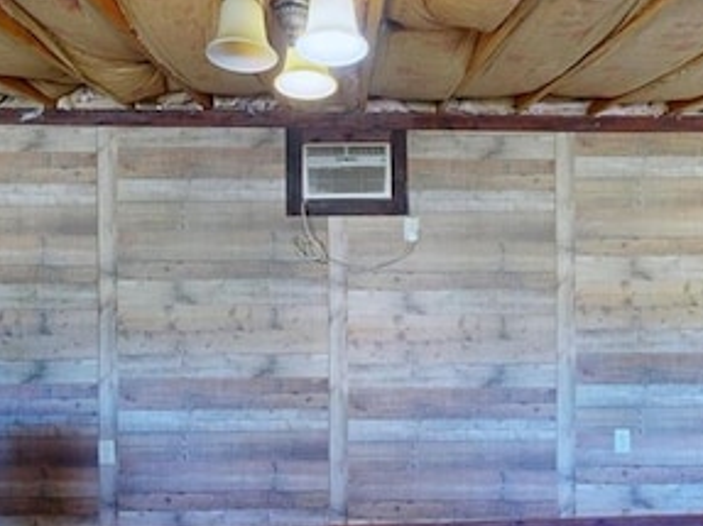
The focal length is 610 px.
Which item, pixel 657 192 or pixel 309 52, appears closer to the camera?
pixel 309 52

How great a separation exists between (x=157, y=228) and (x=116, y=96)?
0.65 m

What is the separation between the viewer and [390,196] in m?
3.12

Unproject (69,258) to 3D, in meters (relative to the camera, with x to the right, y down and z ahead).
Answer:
(-1.42, -0.02, 3.06)

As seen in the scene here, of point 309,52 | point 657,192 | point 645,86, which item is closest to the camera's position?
point 309,52

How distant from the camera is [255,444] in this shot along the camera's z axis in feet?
10.1

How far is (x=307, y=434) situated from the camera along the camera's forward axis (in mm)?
3086

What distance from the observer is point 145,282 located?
121 inches

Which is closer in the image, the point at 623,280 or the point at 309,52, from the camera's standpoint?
the point at 309,52

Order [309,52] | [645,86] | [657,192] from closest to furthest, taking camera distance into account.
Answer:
1. [309,52]
2. [645,86]
3. [657,192]

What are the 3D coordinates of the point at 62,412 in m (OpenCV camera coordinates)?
(-1.45, 0.75, 3.04)

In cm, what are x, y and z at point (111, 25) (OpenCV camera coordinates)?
(-79, -78, 203)

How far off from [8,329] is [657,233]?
11.0 feet

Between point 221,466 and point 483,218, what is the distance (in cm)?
184

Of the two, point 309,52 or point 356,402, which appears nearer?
point 309,52

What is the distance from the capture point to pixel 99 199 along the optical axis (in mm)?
3067

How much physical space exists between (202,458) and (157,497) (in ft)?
0.96

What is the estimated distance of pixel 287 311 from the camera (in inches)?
122

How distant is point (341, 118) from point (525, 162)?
0.97 m

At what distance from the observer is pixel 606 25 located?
2032 millimetres

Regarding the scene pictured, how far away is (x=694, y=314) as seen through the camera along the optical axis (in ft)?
10.5

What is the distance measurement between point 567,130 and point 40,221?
272cm

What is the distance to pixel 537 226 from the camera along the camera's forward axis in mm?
3167
